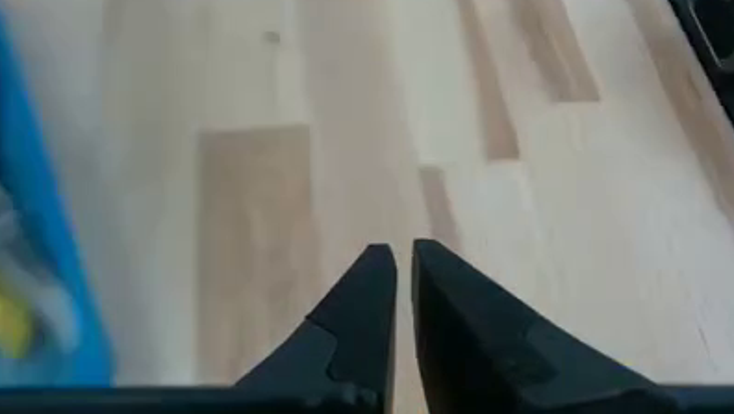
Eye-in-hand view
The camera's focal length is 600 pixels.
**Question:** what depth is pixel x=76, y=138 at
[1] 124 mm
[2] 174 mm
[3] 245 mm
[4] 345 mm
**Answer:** 3

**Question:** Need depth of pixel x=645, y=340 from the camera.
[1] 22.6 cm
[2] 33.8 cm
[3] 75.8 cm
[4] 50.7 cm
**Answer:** 1

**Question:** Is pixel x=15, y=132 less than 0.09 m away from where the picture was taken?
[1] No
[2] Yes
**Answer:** 1

